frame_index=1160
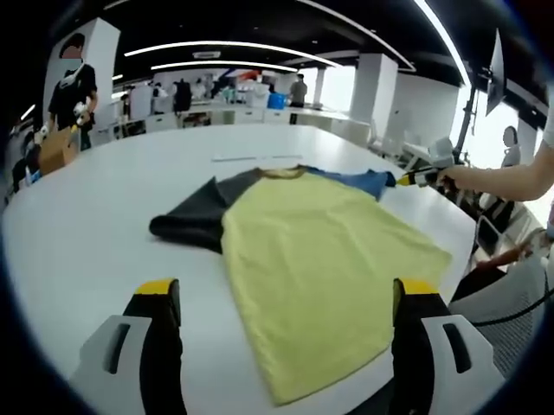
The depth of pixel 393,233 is 0.29 m.
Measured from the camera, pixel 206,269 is 0.20 m away.
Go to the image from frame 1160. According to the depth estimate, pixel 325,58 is 4.22 m from the camera.
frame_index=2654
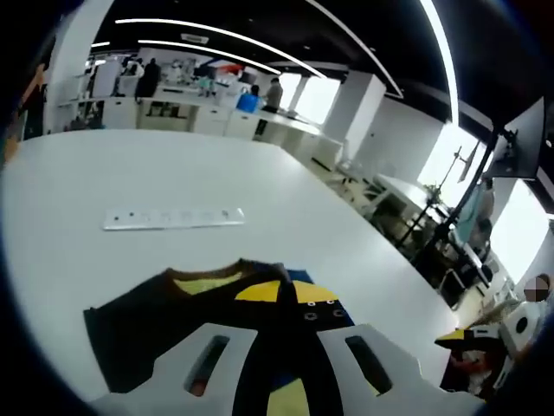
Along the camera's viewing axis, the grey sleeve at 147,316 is 0.14 m out.
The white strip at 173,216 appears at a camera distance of 0.30 m.
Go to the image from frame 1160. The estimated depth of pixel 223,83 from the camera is 4.83 m.
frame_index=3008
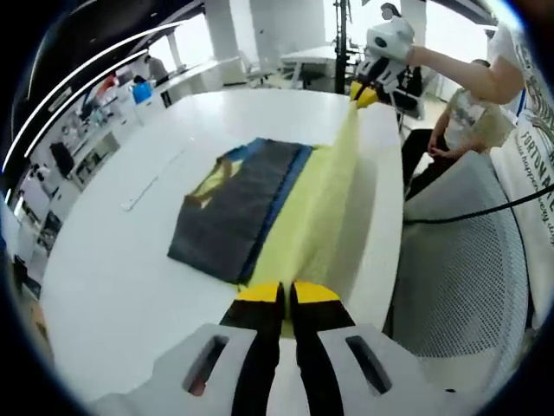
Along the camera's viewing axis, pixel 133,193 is 0.38 m out.
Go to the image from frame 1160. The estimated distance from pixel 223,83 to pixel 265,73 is 1.52 m.
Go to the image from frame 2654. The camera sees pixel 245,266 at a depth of 0.27 m.
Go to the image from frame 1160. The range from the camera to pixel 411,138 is 2.26 m.
